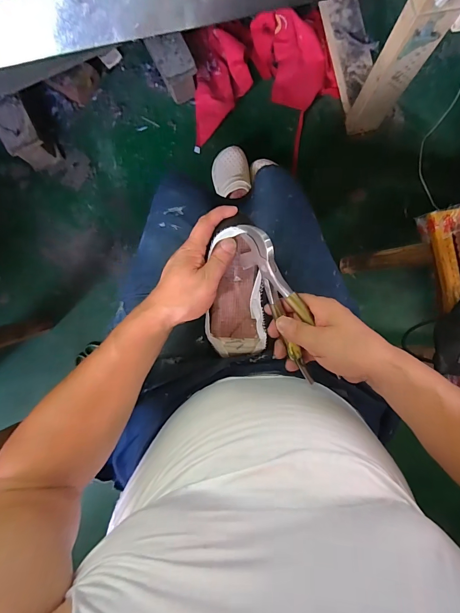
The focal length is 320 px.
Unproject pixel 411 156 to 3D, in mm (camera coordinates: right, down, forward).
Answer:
(559, -452, 921)

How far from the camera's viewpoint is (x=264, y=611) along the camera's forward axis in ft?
0.585

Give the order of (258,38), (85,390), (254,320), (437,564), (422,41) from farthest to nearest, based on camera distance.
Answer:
(258,38) > (422,41) > (254,320) > (85,390) > (437,564)

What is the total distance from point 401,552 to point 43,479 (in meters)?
0.315

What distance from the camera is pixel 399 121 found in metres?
0.957

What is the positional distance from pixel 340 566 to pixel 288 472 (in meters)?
0.081

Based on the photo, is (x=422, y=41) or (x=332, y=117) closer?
(x=422, y=41)

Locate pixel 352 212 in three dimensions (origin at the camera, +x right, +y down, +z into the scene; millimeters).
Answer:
(393, -293, 971)

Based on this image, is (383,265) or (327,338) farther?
(383,265)

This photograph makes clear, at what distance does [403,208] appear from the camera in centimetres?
95.2

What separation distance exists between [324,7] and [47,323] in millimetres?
1168

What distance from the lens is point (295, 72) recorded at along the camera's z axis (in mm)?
933

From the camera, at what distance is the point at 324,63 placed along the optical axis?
91.1 cm

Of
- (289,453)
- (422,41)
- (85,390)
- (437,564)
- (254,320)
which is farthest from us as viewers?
(422,41)

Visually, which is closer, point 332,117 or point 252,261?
point 252,261

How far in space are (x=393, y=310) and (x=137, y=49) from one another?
3.514 feet

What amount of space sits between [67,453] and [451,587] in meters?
0.334

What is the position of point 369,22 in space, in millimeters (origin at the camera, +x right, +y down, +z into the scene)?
(431, -856, 946)

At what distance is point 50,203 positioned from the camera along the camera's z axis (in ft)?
3.255

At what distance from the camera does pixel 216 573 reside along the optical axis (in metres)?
0.200

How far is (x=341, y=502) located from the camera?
259 mm

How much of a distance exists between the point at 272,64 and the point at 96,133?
55.4 centimetres

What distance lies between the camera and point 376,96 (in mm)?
761
